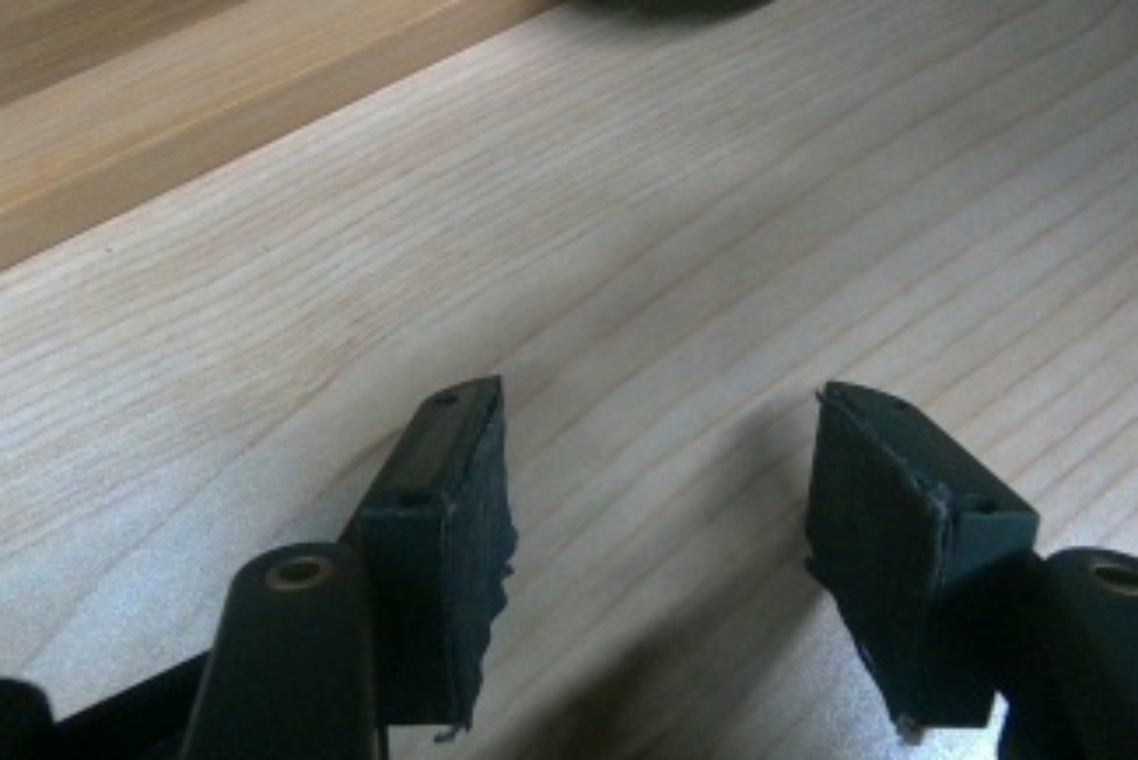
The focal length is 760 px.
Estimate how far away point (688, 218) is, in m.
0.128
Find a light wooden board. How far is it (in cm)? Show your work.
Pixel: (43, 166)
Opposite edges: (143, 48), (200, 169)
Span in the image = sqrt((200 - 143)^2 + (169 - 48)^2) = 134 px
Physical span ≈ 2.1 cm
Distance from the camera = focal length * physical span / span in the image = 760 * 2.1 / 134 = 11.9 cm
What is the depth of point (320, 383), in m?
0.117
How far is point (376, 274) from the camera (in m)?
0.124
